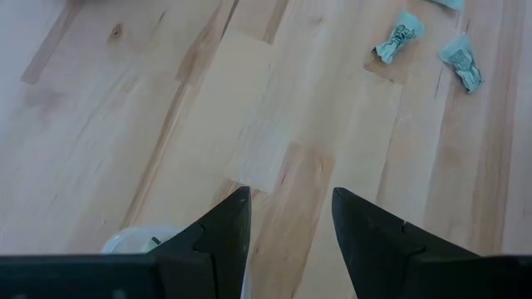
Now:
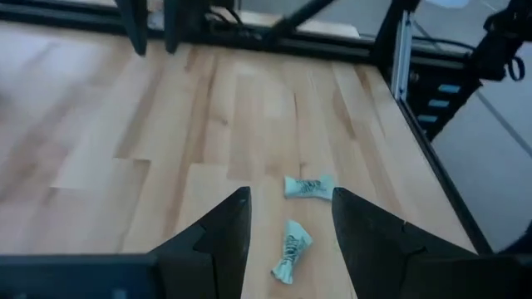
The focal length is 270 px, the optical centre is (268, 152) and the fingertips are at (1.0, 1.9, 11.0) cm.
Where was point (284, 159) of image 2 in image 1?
out of view
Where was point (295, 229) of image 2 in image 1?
[408, 21]
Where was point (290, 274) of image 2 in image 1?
[392, 55]
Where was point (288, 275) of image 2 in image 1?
[389, 54]
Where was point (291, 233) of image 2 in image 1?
[403, 23]
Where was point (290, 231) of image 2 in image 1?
[402, 21]
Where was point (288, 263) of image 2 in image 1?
[393, 45]
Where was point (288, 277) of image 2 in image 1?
[389, 57]
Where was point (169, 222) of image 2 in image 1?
out of view
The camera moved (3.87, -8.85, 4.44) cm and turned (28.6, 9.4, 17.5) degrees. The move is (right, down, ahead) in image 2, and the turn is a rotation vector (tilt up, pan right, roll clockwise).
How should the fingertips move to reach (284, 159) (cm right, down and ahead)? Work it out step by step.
In image 1: out of view, so can't triangulate
Depth ≈ 33.8 cm
Right of the camera = (x − centre x) × depth ÷ focal length = (284 − 268) × 33.8 ÷ 270 = 2.0 cm
Down from the camera = (y − centre y) × depth ÷ focal length = (159 − 152) × 33.8 ÷ 270 = 0.9 cm
Offset = (right, down, depth) − fingertips = (2.0, 0.9, 33.8) − (1.0, 1.9, 11.0) = (1.0, -1.0, 22.8) cm
Between the fingers? no
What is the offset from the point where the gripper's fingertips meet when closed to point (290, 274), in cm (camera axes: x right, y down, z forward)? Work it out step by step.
In image 1: (392, 55)
Lens distortion: small
Without the rotation = (392, 55) rotated by (-28.6, -9.4, -17.5) degrees = (324, 171)
Parallax in y = 171 − 274 = -103 px
Pixels from centre = 171 − 152 = 19 px
Depth = (focal length × move down − pixels from centre × move ahead) ÷ parallax = (270 × (-8.85) − 19 × 4.44) ÷ (-103) = (-2389.5 − 84.36) ÷ (-103) = -2473.86 ÷ (-103) = 24.0 cm
Right of the camera ≈ 2.0 cm
Down from the camera ≈ 11.0 cm
Offset = (right, down, depth) − fingertips = (2.0, 11.0, 24.0) − (1.0, 1.9, 11.0) = (1.0, 9.1, 13.0) cm
Between the fingers? no
